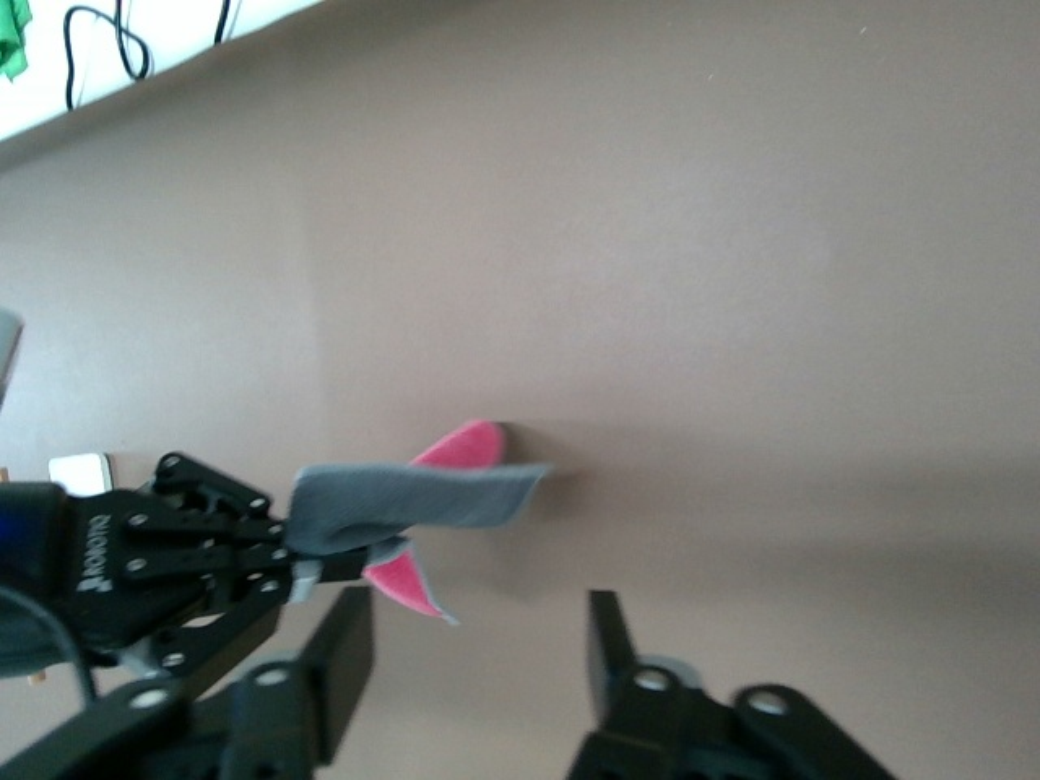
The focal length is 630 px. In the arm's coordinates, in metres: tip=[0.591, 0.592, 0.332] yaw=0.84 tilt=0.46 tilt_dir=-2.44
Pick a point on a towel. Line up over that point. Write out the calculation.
Towel: at (424, 504)
Where the gripper would land: (705, 449)
Gap right in the image ≈ -0.091 m
Gap up in the image ≈ 0.000 m
Image right, in the arm's axes = (cos(yaw), sin(yaw)) = (cos(0.84), sin(0.84)) = (0.667, 0.745)
Image up, in the arm's axes = (-sin(yaw), cos(yaw)) = (-0.745, 0.667)
Move = gap right × image right + gap up × image up = -0.091 × (0.667, 0.745) + 0.000 × (-0.745, 0.667) = (-0.061, -0.068) m
Goal = tip + move = (0.591, 0.592) + (-0.061, -0.068) = (0.530, 0.524) m
Length of the move = √((-0.061)² + (-0.068)²) = 0.091 m
Lined up already (within 0.02 m)? 0.091 ≥ 0.02, so no
